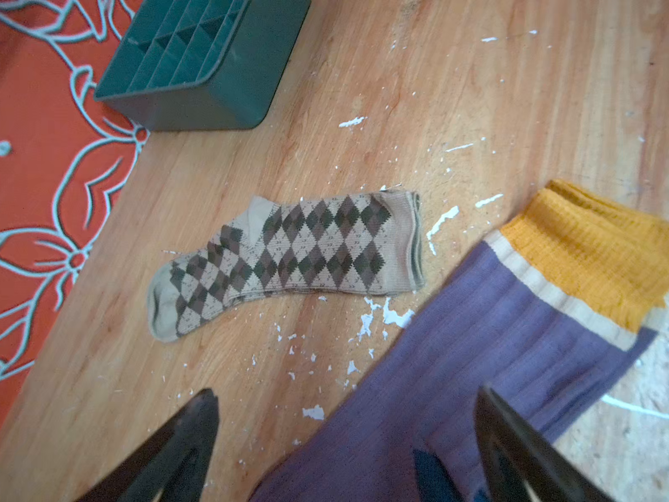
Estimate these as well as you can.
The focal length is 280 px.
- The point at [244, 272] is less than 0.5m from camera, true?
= Yep.
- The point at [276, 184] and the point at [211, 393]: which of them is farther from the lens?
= point at [276, 184]
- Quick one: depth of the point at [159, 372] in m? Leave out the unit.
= 0.321
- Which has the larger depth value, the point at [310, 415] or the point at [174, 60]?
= point at [174, 60]
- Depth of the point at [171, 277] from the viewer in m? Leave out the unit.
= 0.331
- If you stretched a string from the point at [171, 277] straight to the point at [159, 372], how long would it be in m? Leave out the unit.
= 0.097
